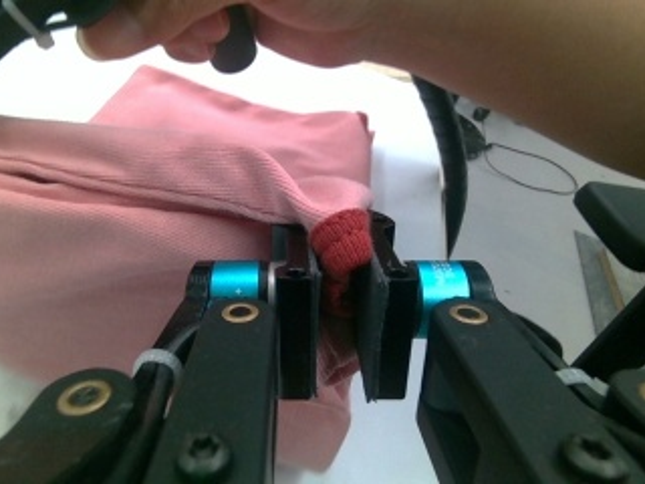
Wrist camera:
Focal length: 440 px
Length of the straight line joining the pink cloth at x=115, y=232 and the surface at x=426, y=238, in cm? 21 cm
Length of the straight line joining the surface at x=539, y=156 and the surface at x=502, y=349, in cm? 201 cm
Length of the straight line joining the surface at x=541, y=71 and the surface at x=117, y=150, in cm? 17 cm
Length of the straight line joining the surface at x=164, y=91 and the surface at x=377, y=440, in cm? 25 cm
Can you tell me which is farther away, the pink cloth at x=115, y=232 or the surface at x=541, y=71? the surface at x=541, y=71
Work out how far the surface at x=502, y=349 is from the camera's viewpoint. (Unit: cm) 7 cm
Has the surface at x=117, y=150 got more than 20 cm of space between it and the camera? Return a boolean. false
